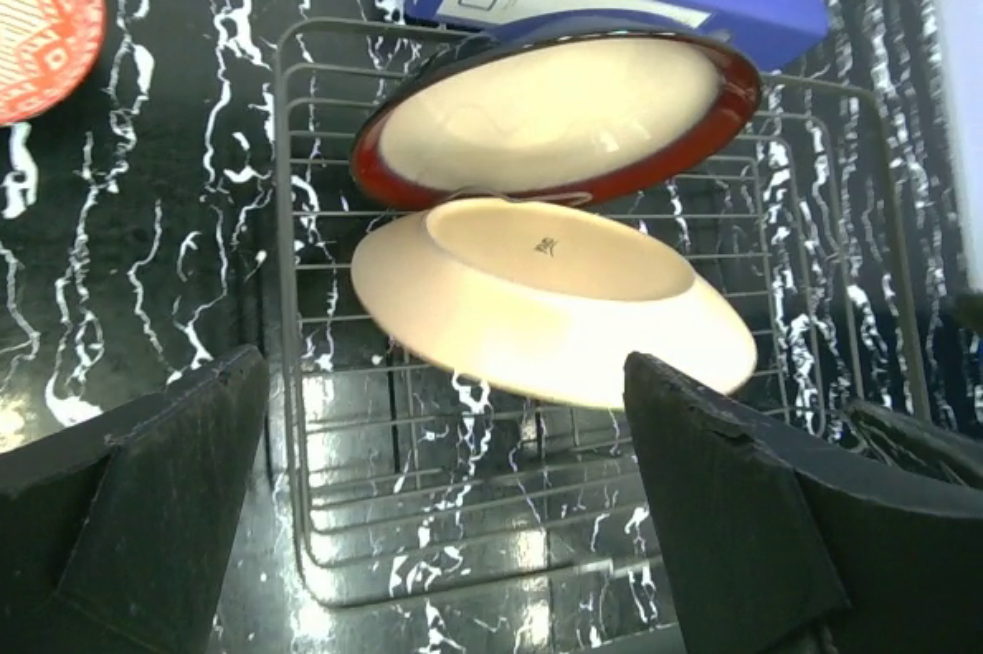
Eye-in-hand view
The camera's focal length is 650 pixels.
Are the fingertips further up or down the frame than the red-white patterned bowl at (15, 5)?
Down.
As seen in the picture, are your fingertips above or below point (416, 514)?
Above.
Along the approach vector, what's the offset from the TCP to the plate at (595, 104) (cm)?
17.8 cm.
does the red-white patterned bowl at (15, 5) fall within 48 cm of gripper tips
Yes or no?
Yes.
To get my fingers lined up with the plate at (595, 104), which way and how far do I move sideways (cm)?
6.6 cm to the right.
